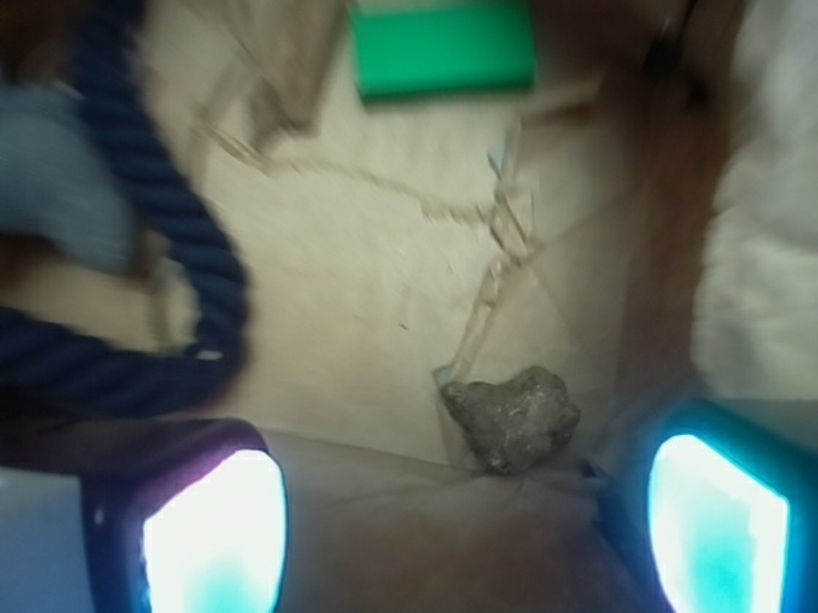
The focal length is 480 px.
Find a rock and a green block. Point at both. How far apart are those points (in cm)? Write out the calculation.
Rock: at (520, 419), depth ~ 14.2 cm
Green block: at (469, 45), depth ~ 16.7 cm
Difference in the image plane ~ 12.4 cm
Depth difference = 16.7 - 14.2 = 2.5 cm
Distance = sqrt(difference in the image plane**2 + depth difference**2) = sqrt(12.4**2 + 2.5**2) = 12.6 cm
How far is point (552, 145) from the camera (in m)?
0.178
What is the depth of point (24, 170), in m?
0.115
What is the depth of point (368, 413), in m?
0.166
